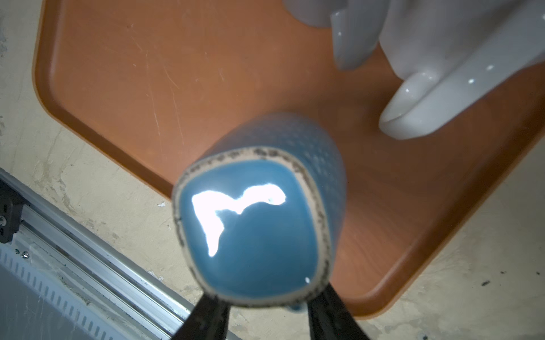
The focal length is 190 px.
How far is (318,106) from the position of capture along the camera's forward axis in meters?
0.147

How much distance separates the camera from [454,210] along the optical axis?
0.135 metres

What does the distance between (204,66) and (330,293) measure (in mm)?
170

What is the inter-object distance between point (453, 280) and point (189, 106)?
25.2cm

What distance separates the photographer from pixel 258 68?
5.97 inches

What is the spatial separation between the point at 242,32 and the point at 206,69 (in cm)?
4.0

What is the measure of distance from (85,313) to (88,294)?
0.091 ft

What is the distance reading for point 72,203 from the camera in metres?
0.225

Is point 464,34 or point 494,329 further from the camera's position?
point 494,329

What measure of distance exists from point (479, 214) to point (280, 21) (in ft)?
0.644

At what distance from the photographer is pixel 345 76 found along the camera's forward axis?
14.0 cm

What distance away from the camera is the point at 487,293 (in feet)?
0.476

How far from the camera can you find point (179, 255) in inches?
8.03

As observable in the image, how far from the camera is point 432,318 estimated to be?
0.157 meters

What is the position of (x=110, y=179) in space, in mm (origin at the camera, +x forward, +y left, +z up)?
(207, 172, -12)

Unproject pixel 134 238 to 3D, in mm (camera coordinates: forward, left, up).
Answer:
(214, 151, -75)

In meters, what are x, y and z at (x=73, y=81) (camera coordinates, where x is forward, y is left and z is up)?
(0.191, 0.195, 0.080)

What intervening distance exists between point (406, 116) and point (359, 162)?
5.9 centimetres

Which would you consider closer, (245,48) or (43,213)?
(245,48)

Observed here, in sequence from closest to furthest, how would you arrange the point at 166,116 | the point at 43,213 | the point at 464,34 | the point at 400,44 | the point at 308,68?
the point at 464,34 < the point at 400,44 < the point at 308,68 < the point at 166,116 < the point at 43,213

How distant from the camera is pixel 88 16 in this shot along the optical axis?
0.574 ft

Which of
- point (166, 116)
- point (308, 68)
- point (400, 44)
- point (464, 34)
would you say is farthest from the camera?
point (166, 116)

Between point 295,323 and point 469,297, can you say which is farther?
point 295,323
